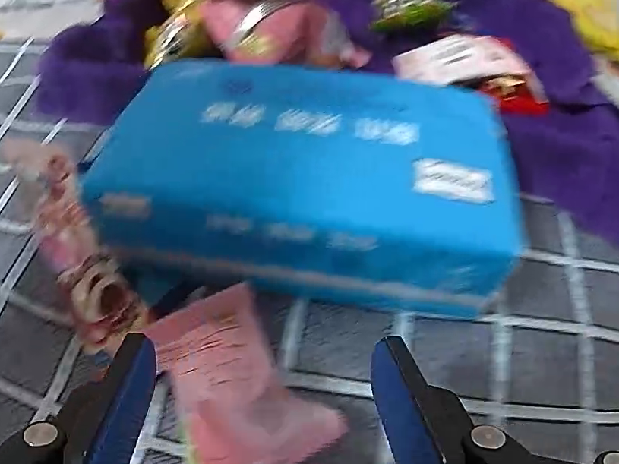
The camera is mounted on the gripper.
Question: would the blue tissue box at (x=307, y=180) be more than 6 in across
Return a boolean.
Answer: false

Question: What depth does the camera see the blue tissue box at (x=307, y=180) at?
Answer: About 15 cm.

